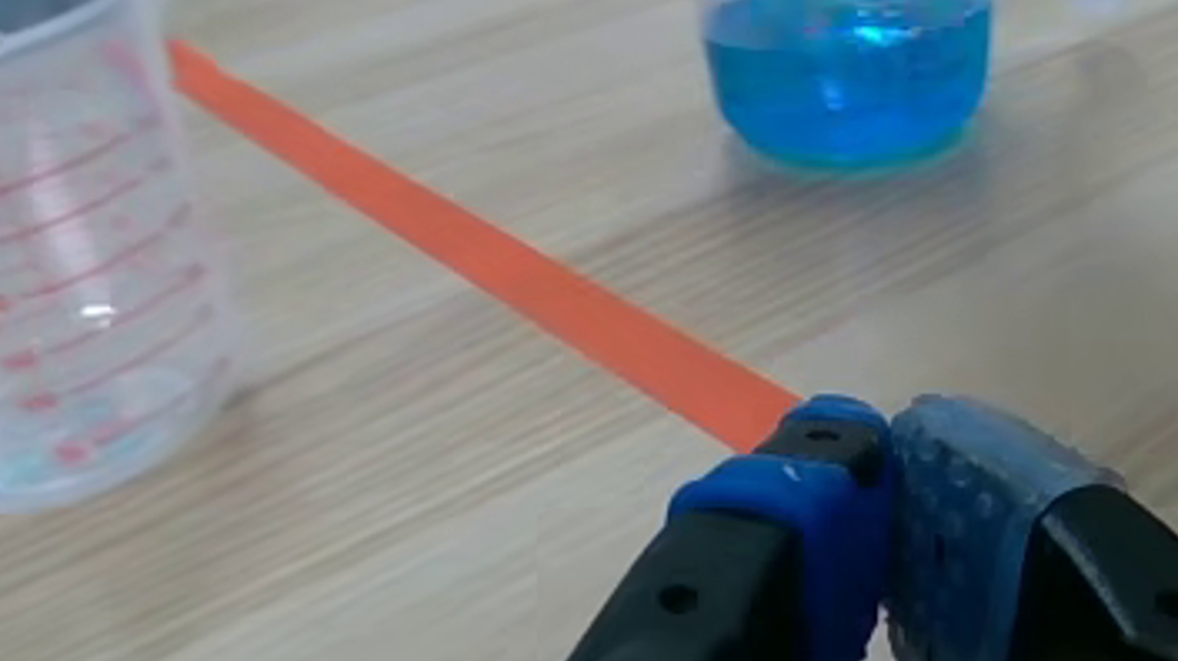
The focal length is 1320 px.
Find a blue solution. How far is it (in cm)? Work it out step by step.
Pixel: (842, 68)
Endpoints: (712, 65), (986, 65)
Span in the image = 986 - 712 = 274 px
Physical span ≈ 7.2 cm
Distance from the camera = focal length * physical span / span in the image = 1320 * 7.2 / 274 = 34.7 cm
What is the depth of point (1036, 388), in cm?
25.2
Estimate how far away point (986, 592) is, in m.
0.11
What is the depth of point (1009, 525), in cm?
10.5
